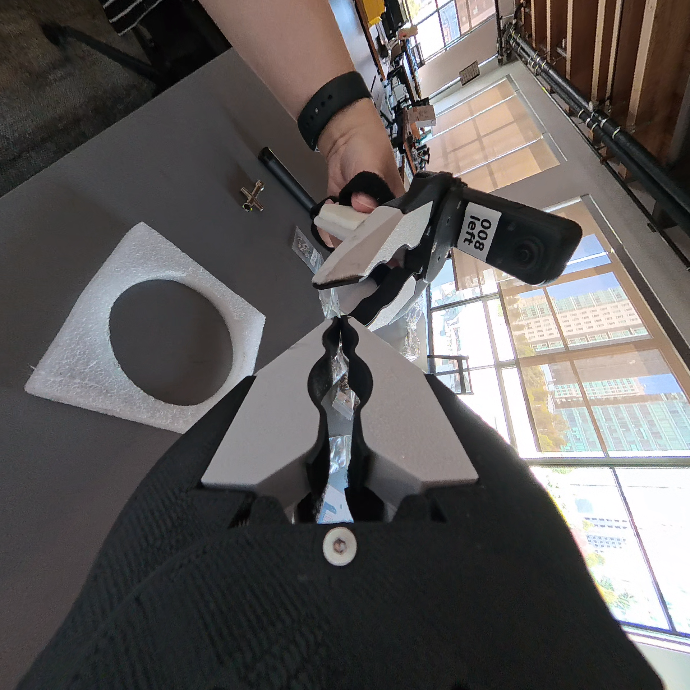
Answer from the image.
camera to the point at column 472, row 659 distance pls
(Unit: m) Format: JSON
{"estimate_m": 0.04}
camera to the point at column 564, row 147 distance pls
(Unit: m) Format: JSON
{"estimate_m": 4.94}
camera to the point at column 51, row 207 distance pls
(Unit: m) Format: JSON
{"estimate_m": 0.16}
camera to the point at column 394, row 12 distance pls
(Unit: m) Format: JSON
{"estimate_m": 3.93}
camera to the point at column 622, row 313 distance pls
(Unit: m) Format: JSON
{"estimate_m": 3.31}
